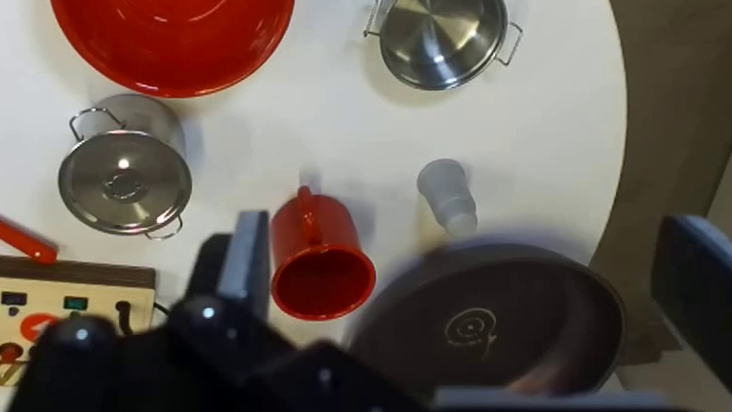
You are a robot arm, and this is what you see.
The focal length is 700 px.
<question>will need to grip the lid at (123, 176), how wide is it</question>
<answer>Looks like 10 centimetres.</answer>
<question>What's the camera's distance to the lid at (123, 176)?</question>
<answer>About 54 centimetres from the camera.</answer>
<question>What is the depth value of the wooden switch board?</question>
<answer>That's 64 centimetres.</answer>
